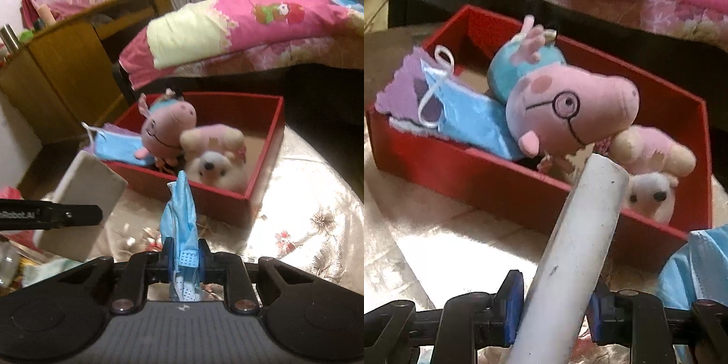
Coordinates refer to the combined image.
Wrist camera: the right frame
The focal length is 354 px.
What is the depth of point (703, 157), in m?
0.312
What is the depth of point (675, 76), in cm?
51.9
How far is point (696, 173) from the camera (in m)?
0.315
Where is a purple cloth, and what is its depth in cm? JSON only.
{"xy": [405, 87], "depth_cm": 23.2}
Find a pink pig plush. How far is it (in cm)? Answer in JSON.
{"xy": [570, 110], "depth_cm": 24.9}
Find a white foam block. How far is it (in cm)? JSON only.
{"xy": [580, 256], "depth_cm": 11.3}
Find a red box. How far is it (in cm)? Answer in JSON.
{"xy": [518, 181], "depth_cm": 24.5}
